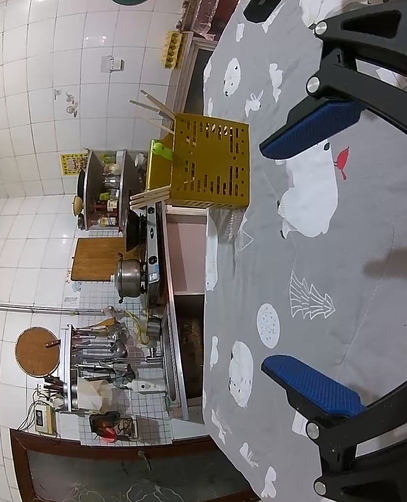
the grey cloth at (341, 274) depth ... 0.19 meters
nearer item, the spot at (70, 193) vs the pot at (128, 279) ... The pot at (128, 279)
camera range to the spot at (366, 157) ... 0.16 meters
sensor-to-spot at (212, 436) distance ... 0.44 meters
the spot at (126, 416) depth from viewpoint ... 1.18 meters
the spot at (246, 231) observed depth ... 0.39 meters
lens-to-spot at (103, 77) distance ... 1.39 meters
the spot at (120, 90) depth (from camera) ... 1.53 meters
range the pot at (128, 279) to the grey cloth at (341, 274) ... 1.34 meters
